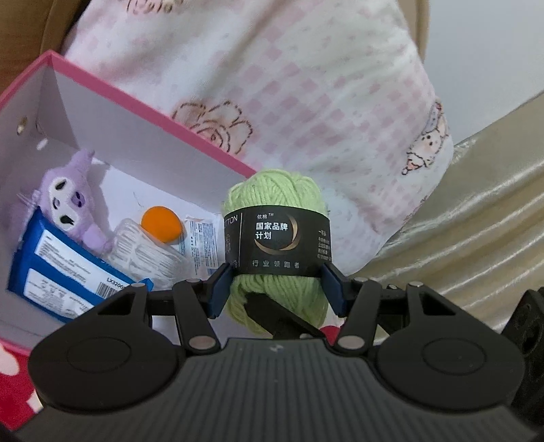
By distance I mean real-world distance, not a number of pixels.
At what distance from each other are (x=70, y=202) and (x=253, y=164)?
21.2cm

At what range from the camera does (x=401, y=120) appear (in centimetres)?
31.4

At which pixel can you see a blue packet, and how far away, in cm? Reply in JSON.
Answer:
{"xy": [64, 282], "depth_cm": 14.8}

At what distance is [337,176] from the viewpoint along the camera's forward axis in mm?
356

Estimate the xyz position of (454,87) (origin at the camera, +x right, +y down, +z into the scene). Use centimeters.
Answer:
(47.2, -32.3, 48.2)

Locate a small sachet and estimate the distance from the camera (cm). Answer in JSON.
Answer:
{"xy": [202, 248], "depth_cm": 29.6}

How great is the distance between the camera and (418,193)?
439mm

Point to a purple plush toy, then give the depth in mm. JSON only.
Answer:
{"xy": [69, 200], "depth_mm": 172}

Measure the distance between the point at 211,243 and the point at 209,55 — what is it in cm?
21.7

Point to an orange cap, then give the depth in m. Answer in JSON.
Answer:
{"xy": [159, 224], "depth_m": 0.250}

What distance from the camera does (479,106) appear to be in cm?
53.7

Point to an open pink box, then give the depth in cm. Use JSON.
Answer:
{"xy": [142, 105], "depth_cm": 18.8}

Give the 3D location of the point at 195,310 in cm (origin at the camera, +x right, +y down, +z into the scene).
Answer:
(-2.6, 3.3, 7.6)

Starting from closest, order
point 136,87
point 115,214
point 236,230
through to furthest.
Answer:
point 236,230 < point 136,87 < point 115,214

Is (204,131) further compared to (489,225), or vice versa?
(489,225)

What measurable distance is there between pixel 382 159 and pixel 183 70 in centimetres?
29.3

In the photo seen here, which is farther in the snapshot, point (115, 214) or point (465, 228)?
point (465, 228)

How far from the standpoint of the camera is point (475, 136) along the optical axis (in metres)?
0.633

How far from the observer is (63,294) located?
0.485 feet

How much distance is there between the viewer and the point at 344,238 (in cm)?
42.7

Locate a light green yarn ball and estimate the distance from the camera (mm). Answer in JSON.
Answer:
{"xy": [275, 200], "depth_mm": 148}

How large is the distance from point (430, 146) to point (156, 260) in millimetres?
453

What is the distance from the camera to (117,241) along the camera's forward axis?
0.211m
